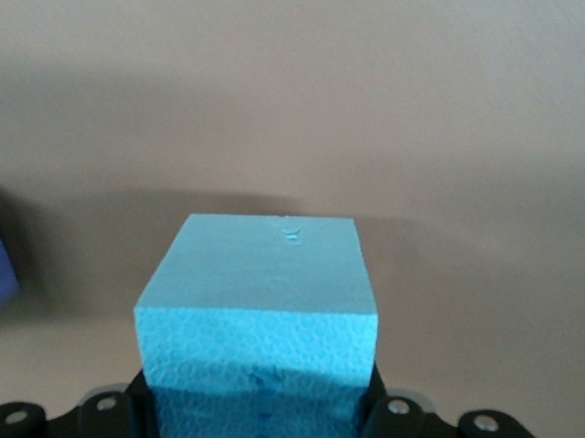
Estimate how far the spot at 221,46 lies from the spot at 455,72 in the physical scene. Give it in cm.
Around 9.8cm, point to point.
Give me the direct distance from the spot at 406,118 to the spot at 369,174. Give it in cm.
Around 2.9cm.
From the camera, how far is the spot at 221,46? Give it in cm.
19.0cm.
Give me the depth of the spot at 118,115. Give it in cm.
Somewhere near 20.2cm.
